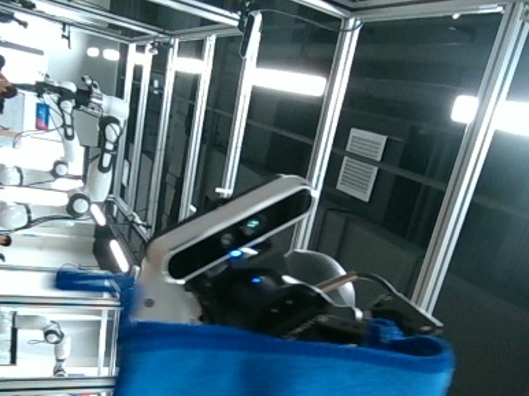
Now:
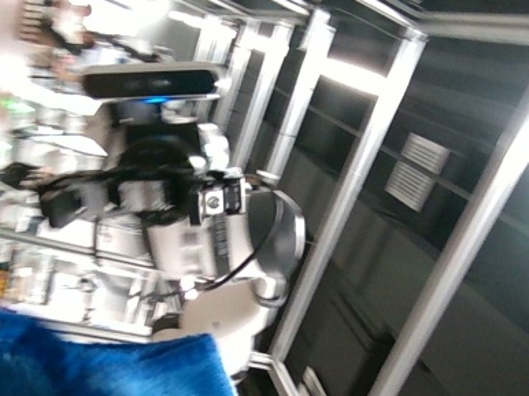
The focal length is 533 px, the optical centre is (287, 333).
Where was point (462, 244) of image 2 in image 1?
[447, 222]
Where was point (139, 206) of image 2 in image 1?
moved
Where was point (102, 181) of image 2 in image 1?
moved
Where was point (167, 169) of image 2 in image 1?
moved
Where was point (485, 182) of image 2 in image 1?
[459, 157]
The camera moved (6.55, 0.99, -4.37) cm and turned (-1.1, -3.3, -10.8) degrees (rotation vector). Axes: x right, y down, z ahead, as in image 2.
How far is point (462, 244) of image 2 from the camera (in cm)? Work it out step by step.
Same point in image 1: (447, 222)
Lens distortion: small
With the camera's turn undone = (447, 222) rotated by (1.1, 3.3, 10.8) degrees = (501, 245)
Parallax in x = 501 − 462 = 39 px
Pixels from centre = 501 − 287 = 214 px
Depth = (focal length × move right − pixels from centre × move ahead) / parallax = (533 × 6.55 − 214 × (-4.37)) / 39 = (3491.15 − (-935.18)) / 39 = 4426.33 / 39 = 113.5 cm
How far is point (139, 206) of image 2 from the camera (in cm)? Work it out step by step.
Same point in image 1: it moved, so can't triangulate
Depth ≈ 42.5 cm
